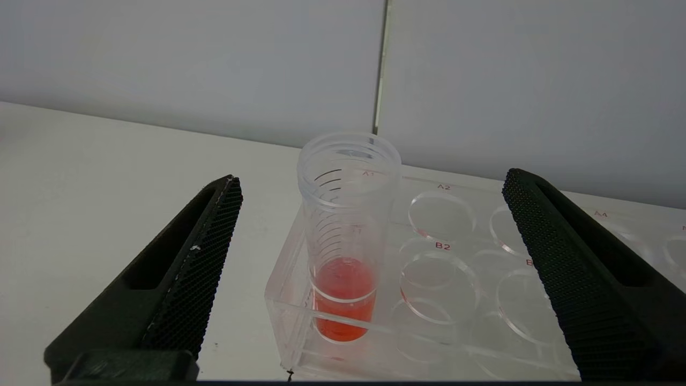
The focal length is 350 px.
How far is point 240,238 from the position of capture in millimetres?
233

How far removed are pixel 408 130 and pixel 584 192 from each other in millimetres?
157

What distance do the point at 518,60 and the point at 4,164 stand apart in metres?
0.399

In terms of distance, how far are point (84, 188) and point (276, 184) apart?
0.144 meters

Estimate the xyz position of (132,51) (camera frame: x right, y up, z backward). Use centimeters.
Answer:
(-17.6, 12.0, -28.5)

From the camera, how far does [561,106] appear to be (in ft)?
0.814

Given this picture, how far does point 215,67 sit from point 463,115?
0.200 m

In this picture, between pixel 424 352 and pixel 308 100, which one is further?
pixel 308 100

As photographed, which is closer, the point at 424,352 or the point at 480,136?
the point at 424,352

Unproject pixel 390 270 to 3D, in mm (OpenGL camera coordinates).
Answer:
(26, -42, -201)

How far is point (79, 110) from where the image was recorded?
1.125 feet

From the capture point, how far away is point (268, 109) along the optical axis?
299 millimetres

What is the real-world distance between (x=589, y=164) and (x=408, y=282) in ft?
0.629

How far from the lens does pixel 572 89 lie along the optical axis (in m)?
0.238

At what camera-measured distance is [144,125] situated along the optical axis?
322 millimetres

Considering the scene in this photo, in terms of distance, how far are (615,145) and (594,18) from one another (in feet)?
0.331

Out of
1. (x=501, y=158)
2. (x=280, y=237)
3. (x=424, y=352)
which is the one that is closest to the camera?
(x=424, y=352)

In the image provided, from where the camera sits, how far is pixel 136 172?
277 millimetres

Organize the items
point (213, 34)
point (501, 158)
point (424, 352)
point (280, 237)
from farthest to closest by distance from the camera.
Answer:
point (501, 158), point (213, 34), point (280, 237), point (424, 352)

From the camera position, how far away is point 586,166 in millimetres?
275

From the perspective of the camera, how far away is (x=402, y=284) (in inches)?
7.58

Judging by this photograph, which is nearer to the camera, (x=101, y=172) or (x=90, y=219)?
(x=90, y=219)

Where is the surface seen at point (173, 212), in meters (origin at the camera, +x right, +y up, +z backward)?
(-0.123, -0.011, -0.247)
